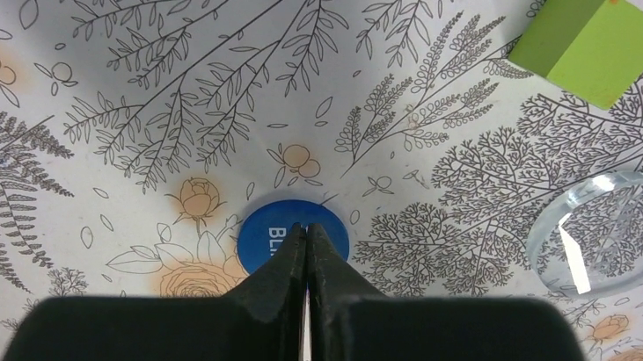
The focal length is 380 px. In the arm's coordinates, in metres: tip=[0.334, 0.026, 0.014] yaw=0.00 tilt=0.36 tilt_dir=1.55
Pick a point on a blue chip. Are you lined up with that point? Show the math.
Blue chip: at (260, 238)
Going straight down, the gripper lands at: (307, 216)
Gap right in the image: about -0.020 m
Gap up in the image: about -0.010 m
Image right, in the arm's axes = (cos(yaw), sin(yaw)) = (cos(0.00), sin(0.00)) = (1.000, 0.000)
Image up, in the arm's axes = (-sin(yaw), cos(yaw)) = (0.000, 1.000)
Move = gap right * image right + gap up * image up = -0.020 * (1.000, 0.000) + (-0.010) * (0.000, 1.000) = (-0.020, -0.010) m
Goal = tip + move = (0.334, 0.026) + (-0.020, -0.010) = (0.314, 0.016) m
Distance to move = sqrt((-0.020)^2 + (-0.010)^2) = 0.022 m
Lined up (within 0.02 m)? 0.022 >= 0.02, so no
